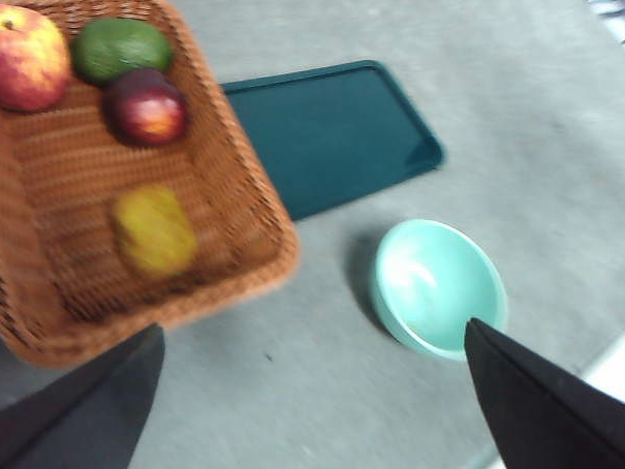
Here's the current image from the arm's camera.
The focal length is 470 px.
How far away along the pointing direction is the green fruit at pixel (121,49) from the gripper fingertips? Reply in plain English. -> I'd say 306 mm.
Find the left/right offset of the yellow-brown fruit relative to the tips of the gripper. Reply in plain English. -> 114 mm to the left, approximately.
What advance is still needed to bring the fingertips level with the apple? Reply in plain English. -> About 253 mm along the axis.
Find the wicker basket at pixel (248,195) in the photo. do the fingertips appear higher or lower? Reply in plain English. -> In the photo, the fingertips appear lower than the wicker basket at pixel (248,195).
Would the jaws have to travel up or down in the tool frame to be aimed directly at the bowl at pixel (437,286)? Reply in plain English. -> To aim directly at the bowl at pixel (437,286), the end effector must shift, in its own frame, down.
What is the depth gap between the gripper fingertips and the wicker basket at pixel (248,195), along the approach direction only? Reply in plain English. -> I'd say 255 mm.
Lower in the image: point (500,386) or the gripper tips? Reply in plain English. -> Point (500,386) is lower in the image.
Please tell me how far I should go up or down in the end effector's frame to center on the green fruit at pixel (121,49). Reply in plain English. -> The up/down offset of the green fruit at pixel (121,49) from the tool axis, in the gripper's own frame, is 68 mm up.
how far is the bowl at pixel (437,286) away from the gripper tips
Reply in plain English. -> It's 358 mm.
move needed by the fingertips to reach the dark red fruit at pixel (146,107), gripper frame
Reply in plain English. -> About 134 mm to the left, 26 mm up and 269 mm forward.
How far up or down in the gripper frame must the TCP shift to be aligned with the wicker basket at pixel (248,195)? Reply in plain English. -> The up/down move of the end effector in its own frame that lines it up with the wicker basket at pixel (248,195) is 41 mm down.
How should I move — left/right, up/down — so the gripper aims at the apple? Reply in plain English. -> Move 212 mm to the left and 73 mm up.
